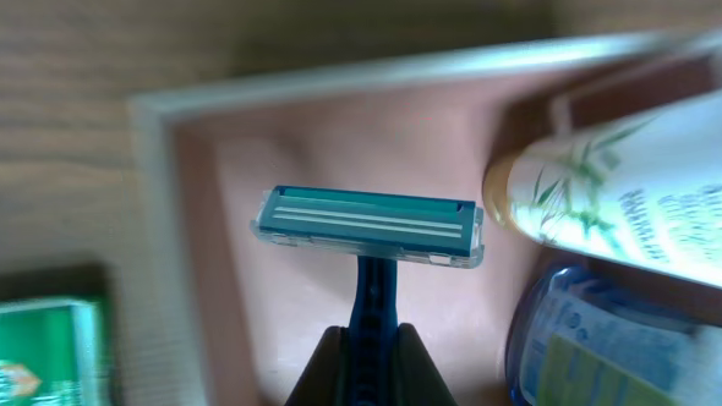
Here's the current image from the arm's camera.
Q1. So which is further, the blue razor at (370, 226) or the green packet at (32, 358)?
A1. green packet

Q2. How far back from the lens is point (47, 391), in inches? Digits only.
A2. 6.1

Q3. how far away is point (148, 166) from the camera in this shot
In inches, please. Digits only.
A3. 7.2

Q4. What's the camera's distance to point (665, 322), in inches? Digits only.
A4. 5.6

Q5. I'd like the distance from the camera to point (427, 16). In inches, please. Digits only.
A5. 8.1

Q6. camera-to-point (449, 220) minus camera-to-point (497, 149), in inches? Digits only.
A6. -5.4

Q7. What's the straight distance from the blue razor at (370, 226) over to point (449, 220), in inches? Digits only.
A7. 0.6

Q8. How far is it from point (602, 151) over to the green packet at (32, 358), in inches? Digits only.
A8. 8.9

